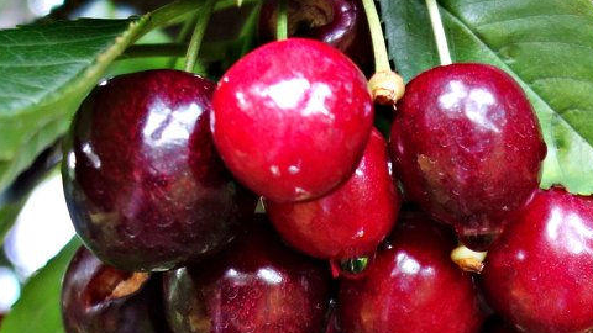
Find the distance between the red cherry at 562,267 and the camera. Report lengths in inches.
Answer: About 8.4 inches.
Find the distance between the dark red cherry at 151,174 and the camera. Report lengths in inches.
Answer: About 8.0 inches.
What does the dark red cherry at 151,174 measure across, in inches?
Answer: Just about 0.9 inches.
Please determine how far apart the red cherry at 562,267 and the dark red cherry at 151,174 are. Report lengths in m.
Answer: Close to 0.052 meters.
